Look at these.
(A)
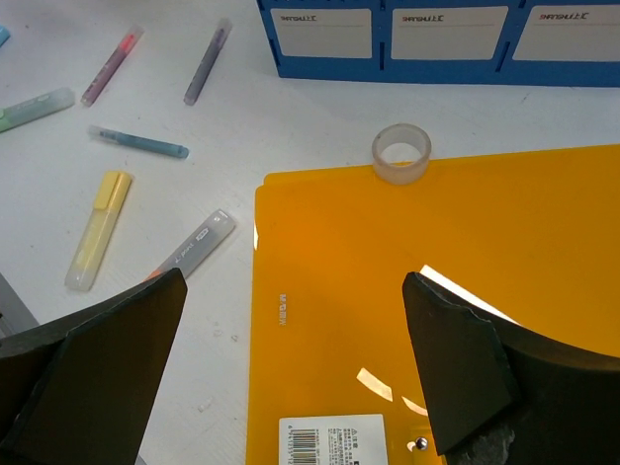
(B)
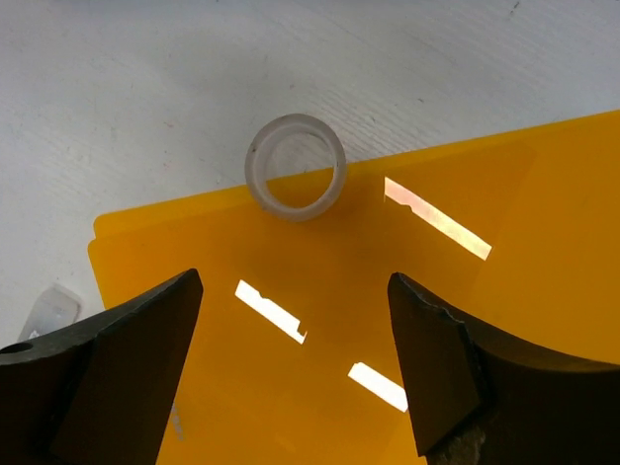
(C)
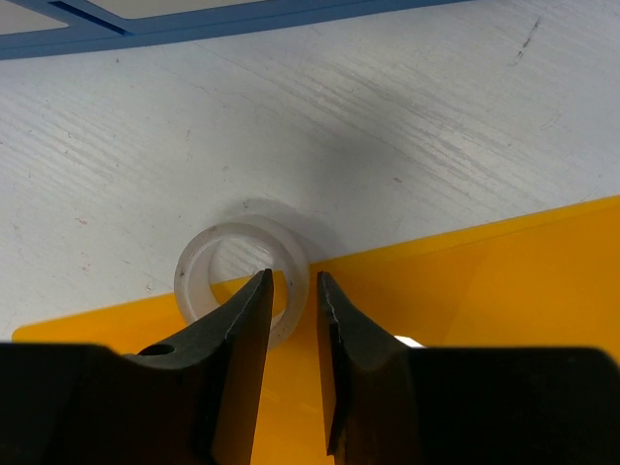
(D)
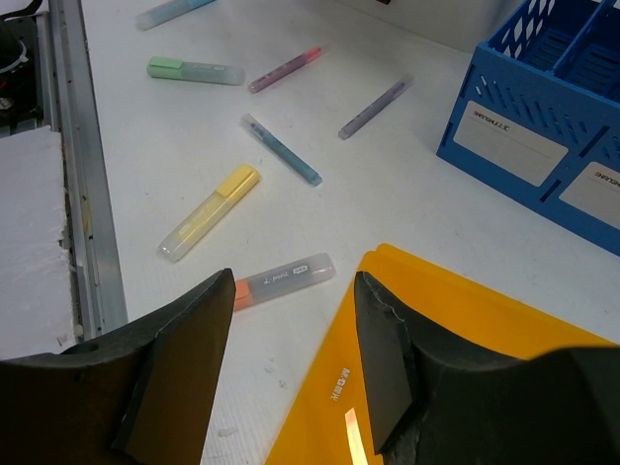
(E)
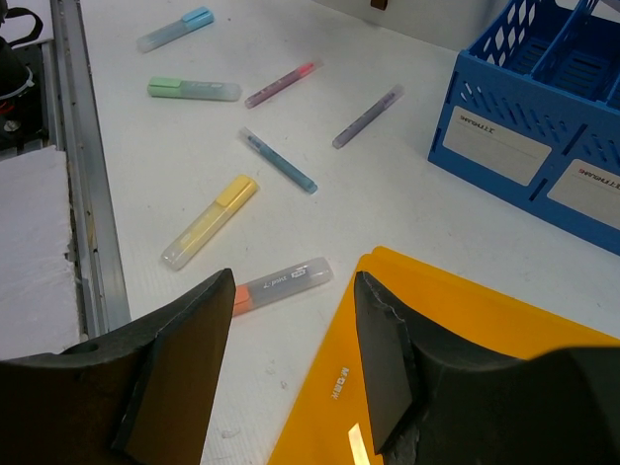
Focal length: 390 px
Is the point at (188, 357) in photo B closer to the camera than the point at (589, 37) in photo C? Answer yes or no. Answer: no
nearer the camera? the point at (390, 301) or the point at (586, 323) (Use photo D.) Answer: the point at (390, 301)
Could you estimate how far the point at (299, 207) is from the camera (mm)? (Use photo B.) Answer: ~207 millimeters
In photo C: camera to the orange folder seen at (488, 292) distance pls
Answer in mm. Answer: ~147 millimeters
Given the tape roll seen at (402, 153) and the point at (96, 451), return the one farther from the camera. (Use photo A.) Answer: the tape roll seen at (402, 153)
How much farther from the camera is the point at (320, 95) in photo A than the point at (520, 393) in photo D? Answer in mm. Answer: 349 millimeters
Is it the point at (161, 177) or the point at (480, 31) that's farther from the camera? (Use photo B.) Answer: the point at (161, 177)
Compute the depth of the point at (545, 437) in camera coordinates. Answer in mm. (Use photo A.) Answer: ~64 millimeters
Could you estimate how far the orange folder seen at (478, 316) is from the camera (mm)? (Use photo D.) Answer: ~315 millimeters
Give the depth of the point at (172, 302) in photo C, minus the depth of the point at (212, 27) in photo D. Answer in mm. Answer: -353 millimeters
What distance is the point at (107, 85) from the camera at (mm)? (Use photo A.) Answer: ~445 millimeters
